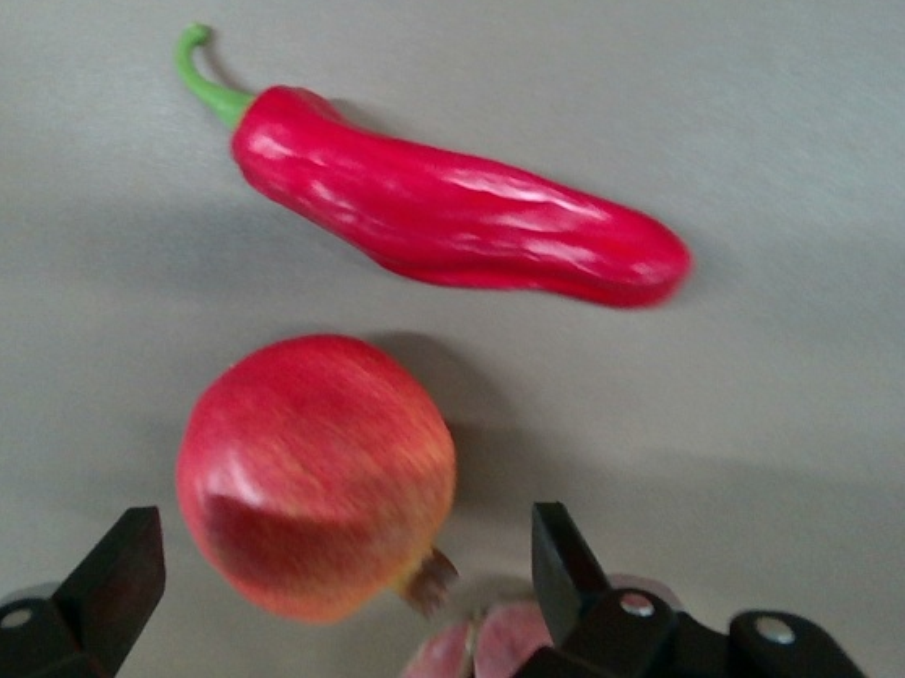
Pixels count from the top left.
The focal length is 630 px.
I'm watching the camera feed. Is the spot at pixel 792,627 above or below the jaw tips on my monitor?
below
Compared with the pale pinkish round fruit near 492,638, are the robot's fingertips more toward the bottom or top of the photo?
top
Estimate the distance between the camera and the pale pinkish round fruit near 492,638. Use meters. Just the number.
0.187
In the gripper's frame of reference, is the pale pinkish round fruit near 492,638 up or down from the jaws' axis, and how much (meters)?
0.047 down
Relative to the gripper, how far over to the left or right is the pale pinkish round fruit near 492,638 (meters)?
0.042 right
